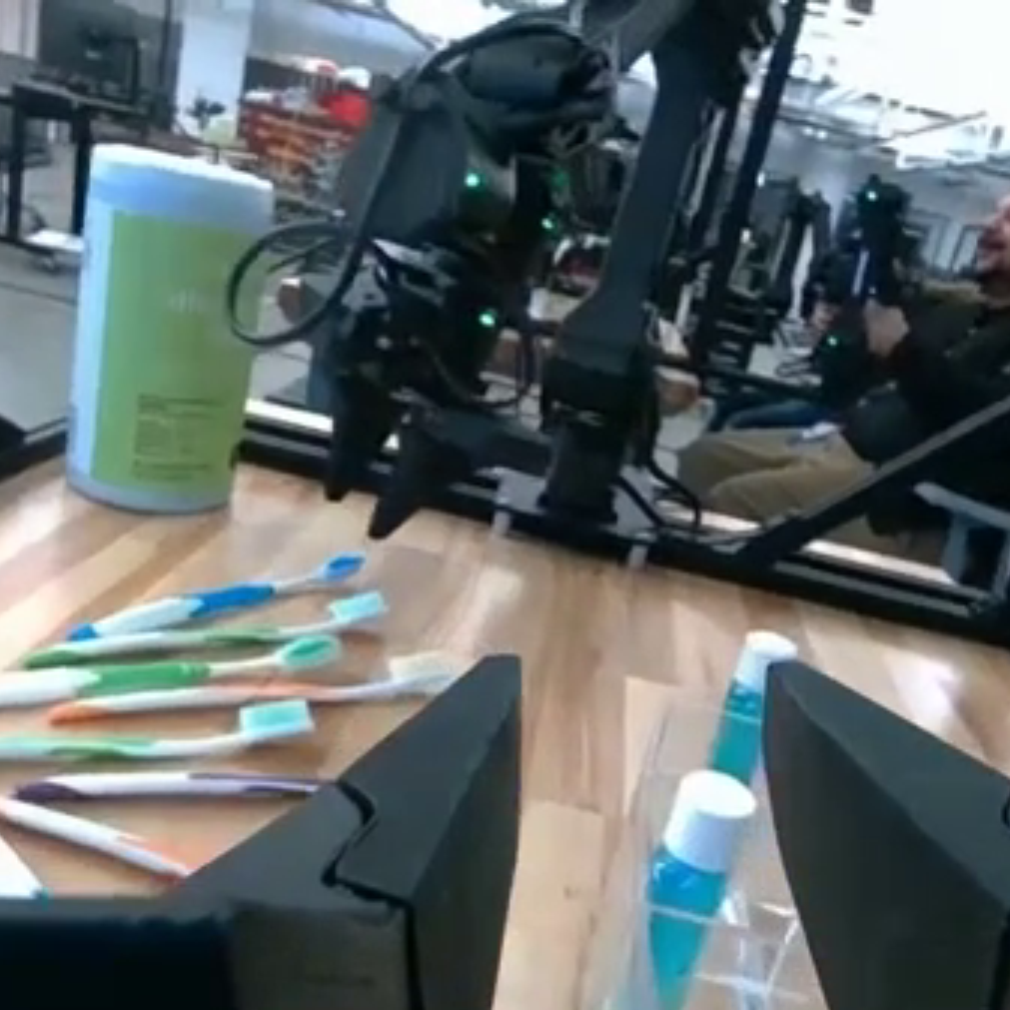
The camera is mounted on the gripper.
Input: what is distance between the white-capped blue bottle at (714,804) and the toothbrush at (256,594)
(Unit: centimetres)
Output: Around 37.0 centimetres
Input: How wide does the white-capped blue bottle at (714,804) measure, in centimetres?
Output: Around 2.6 centimetres
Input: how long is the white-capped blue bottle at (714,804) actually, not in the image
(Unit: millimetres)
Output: Around 77 millimetres
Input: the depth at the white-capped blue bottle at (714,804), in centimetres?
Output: Around 33.5 centimetres
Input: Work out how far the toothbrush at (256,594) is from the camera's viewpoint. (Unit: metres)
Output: Around 0.609 metres
